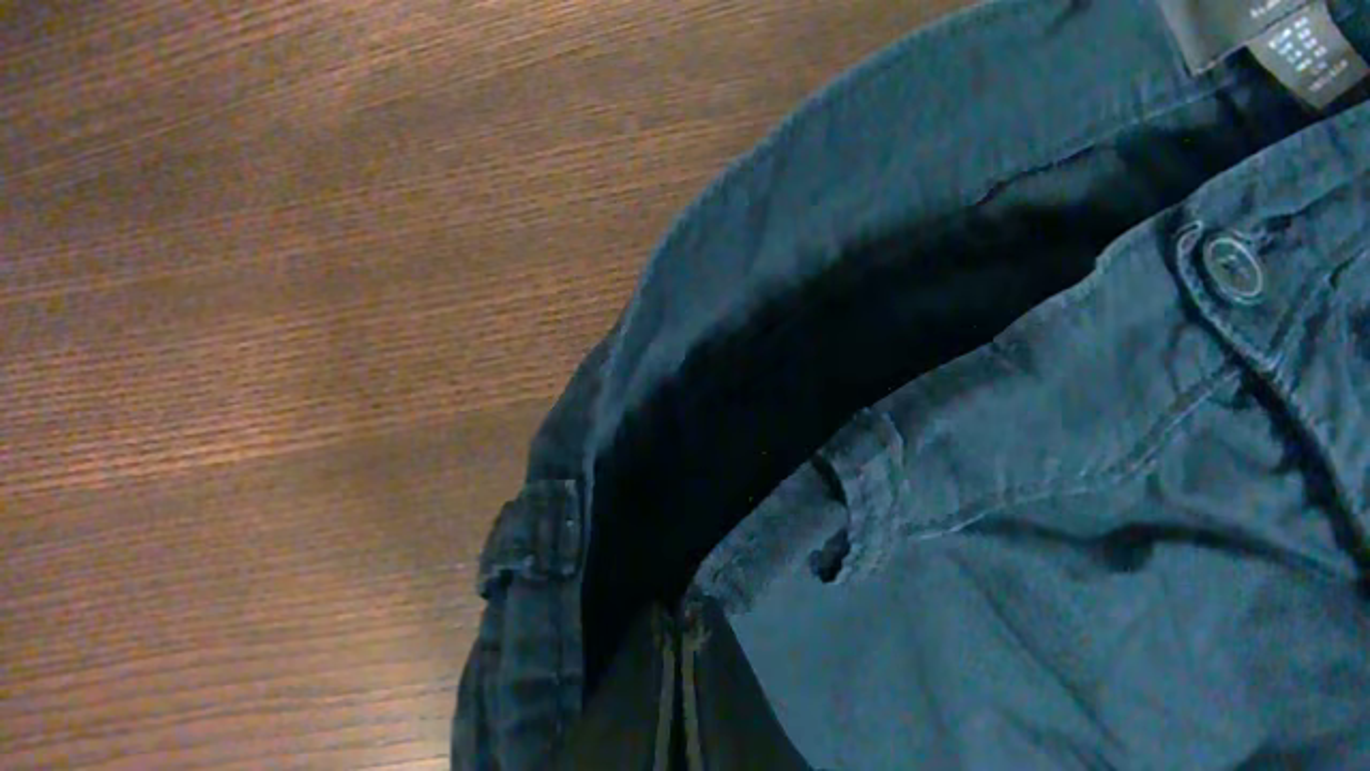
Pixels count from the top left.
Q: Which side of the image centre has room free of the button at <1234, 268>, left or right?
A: left
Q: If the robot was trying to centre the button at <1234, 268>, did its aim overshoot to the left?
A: yes
